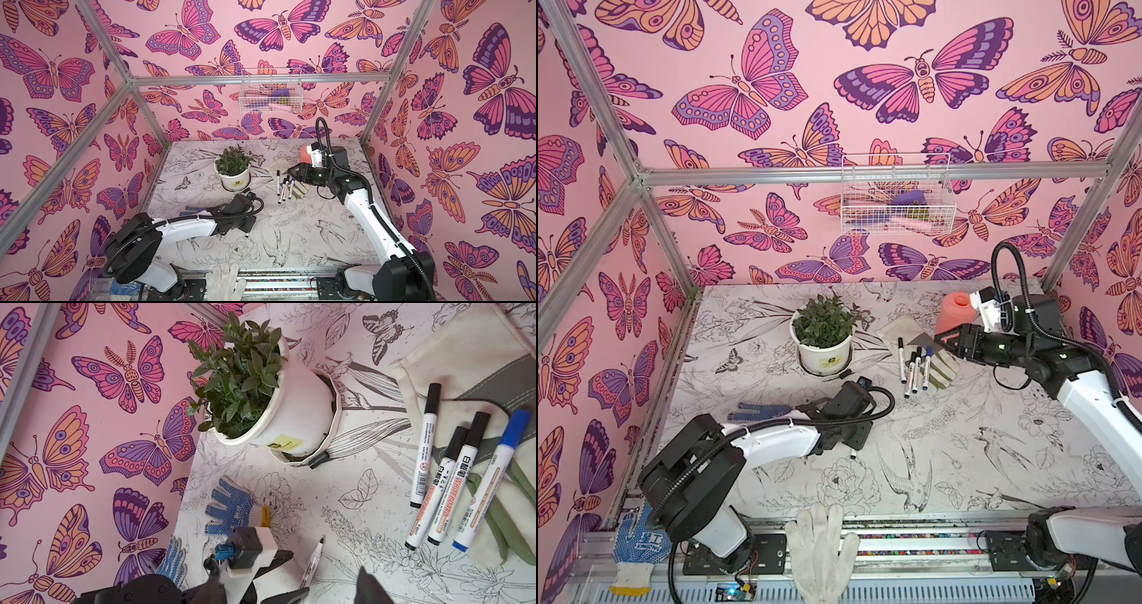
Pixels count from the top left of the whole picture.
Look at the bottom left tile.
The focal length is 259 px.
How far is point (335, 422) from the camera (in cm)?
40.6
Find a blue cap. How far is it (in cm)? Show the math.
Position in the image: (516, 426)
Edge pixels: (507, 446), (525, 410)
Span in the image = √((525 − 507)² + (446 − 410)²) = 40 px
Actual span ≈ 3.6 cm
Depth = focal length × actual span / span in the image = 259 × 3.6 / 40 = 23.3 cm
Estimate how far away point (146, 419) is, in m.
0.72
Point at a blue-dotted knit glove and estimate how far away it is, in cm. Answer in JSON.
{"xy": [230, 506], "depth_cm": 55.4}
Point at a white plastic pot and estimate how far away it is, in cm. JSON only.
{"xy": [297, 411], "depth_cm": 35.5}
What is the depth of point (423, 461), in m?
0.29
